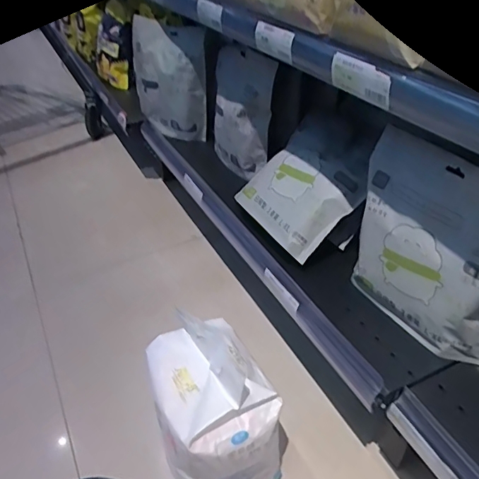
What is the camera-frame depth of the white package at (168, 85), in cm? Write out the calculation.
Opposite edges: (167, 25), (170, 137)
Real size across the line of sight ≈ 24.6 cm
Size in the image = √((170 - 167)² + (137 - 25)²) = 112 px
Focal length ≈ 470 px
Depth = focal length × real size / size in the image = 470 × 24.6 / 112 = 103.2 cm
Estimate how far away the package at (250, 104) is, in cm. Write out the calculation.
Opposite edges: (250, 48), (235, 174)
Real size across the line of sight ≈ 24.0 cm
Size in the image = √((250 - 235)² + (174 - 48)²) = 127 px
Depth = focal length × real size / size in the image = 470 × 24.0 / 127 = 88.8 cm
